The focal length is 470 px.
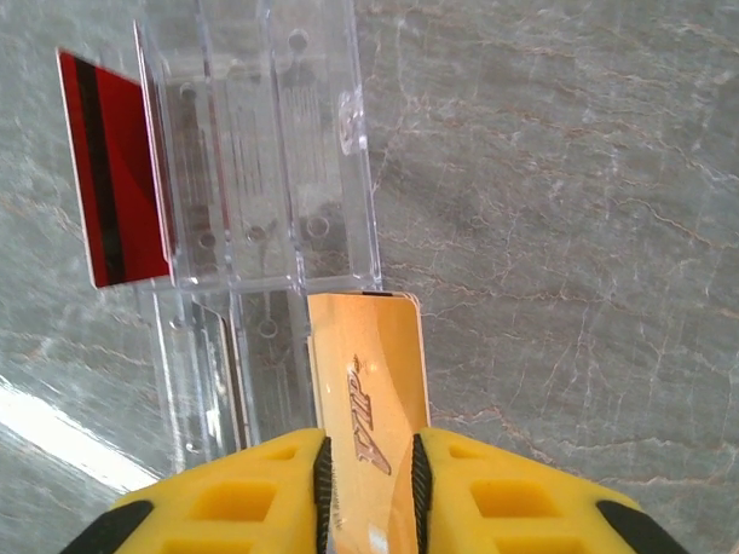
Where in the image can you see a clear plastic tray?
(283, 108)

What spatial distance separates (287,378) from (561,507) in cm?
18.5

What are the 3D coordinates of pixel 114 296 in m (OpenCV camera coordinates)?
(-0.122, 0.010, 0.224)

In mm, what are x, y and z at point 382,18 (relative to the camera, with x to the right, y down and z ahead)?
(6, -122, 221)

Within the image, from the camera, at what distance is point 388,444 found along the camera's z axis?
5.10 inches

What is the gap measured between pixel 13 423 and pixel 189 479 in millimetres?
218

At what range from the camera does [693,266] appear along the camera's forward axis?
0.799 ft

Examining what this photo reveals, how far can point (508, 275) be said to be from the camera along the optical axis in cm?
23.7

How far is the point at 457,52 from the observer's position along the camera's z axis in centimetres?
22.5

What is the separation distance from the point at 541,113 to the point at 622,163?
0.049 m

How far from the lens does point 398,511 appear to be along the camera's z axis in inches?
5.15

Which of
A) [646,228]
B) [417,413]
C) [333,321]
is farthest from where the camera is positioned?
[646,228]

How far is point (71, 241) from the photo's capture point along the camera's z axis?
0.725 feet

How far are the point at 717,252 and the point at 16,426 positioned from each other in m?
0.363

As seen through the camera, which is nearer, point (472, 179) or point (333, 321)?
point (333, 321)

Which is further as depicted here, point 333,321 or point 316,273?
point 316,273

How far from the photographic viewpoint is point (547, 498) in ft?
0.216

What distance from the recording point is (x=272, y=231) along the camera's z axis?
227 mm
